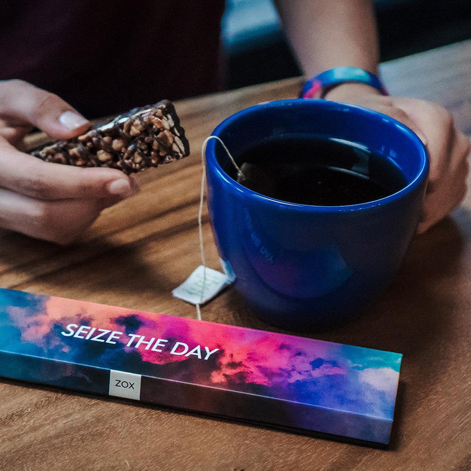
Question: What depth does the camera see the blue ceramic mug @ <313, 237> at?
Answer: About 37.2 cm from the camera.

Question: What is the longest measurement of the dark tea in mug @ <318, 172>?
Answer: Estimated 8.1 cm.

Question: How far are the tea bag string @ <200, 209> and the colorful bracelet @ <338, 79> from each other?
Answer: Looks like 16.2 cm.

